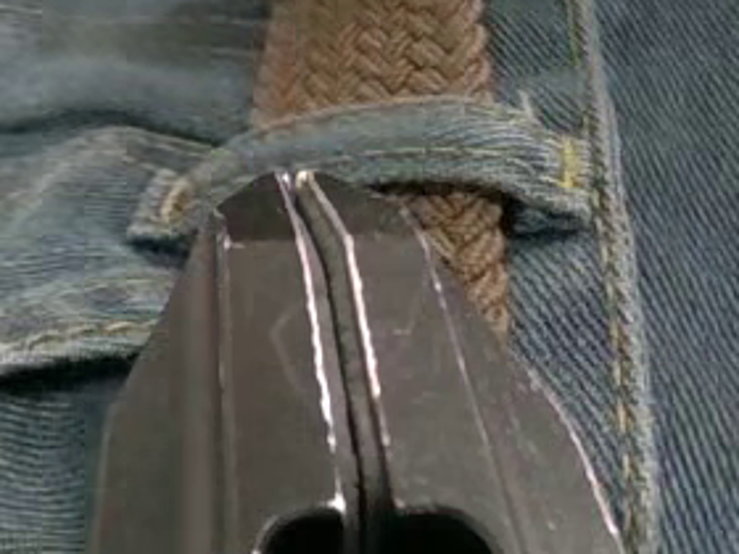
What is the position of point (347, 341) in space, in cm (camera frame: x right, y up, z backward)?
(-0.2, -0.4, -6.9)

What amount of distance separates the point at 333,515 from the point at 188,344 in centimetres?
1.5

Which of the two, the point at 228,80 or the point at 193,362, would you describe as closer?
the point at 193,362

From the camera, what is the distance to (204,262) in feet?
0.24

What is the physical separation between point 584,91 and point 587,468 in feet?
0.23

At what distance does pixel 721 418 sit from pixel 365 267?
0.167 feet

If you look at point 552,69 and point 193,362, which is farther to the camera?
point 552,69

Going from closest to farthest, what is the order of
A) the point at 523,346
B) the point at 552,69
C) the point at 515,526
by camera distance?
the point at 515,526
the point at 523,346
the point at 552,69

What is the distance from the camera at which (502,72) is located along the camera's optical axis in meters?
0.12

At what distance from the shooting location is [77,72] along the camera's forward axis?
0.15 meters

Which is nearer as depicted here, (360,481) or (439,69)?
(360,481)

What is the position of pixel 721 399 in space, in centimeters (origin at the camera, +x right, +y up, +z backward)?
(3.4, -1.2, -11.0)

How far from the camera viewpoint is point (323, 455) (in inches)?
2.47

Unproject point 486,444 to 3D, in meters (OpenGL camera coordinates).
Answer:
(0.007, -0.010, -0.065)

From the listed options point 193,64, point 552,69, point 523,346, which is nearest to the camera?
point 523,346

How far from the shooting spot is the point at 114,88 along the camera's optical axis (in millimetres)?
149

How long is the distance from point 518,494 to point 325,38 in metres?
0.07

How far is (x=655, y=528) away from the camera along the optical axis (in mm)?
100

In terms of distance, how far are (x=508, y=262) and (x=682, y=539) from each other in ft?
0.09

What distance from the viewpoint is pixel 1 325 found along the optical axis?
3.75 inches

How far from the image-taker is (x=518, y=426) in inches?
2.65

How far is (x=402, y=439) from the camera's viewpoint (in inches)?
2.52
